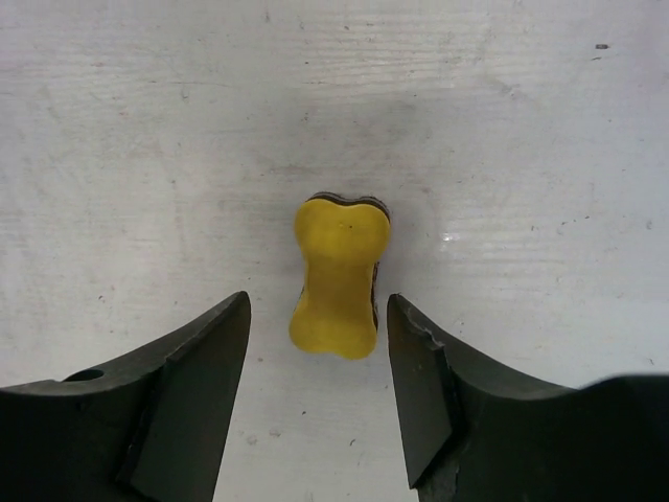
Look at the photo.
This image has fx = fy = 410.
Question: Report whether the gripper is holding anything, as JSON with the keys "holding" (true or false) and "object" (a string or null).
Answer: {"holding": false, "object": null}

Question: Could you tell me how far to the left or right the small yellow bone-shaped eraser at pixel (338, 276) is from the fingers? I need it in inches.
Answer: 0.3 to the right

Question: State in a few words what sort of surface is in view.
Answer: A worn, whitish flat surface

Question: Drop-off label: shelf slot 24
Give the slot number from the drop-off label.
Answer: Slot 24

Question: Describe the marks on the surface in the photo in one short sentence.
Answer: The pale surface has faint streaks, scuffs and small dark specks.

